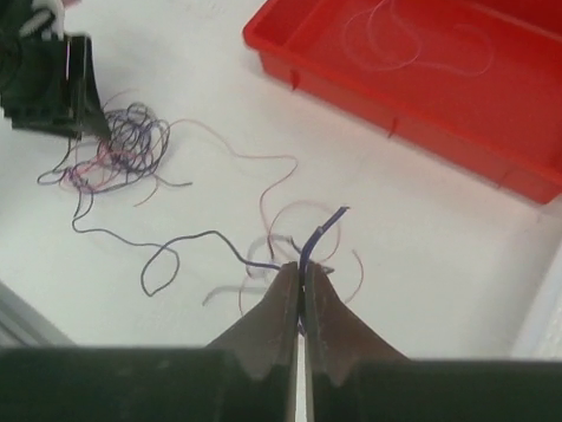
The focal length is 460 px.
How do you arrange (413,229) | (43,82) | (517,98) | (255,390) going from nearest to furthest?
(255,390) < (43,82) < (413,229) < (517,98)

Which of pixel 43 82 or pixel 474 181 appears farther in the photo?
pixel 474 181

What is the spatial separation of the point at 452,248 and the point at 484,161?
106 millimetres

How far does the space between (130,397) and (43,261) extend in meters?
0.595

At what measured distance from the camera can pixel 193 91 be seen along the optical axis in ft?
2.113

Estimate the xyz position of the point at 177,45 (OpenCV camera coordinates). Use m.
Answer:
(-0.150, -0.240, 0.682)

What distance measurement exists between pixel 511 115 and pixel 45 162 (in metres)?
0.610

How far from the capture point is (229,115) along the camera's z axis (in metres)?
0.622

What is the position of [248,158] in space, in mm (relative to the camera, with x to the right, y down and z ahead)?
(-41, -66, 592)

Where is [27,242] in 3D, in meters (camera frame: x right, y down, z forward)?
(-0.307, 0.039, 0.570)

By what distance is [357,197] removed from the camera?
0.555 m

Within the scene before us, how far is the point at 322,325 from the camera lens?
9.0cm

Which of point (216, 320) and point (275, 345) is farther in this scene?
point (216, 320)

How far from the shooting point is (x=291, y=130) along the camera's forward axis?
60.3cm

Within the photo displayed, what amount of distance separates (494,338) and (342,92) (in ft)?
1.080

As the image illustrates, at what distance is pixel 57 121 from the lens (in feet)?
1.599

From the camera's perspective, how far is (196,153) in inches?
23.70

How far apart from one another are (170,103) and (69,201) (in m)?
0.184

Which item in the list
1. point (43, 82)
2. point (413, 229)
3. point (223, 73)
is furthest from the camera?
point (223, 73)

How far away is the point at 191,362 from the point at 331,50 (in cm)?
66.4

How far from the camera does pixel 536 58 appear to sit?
613mm

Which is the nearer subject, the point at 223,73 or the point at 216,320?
the point at 216,320

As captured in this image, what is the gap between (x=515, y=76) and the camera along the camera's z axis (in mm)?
604
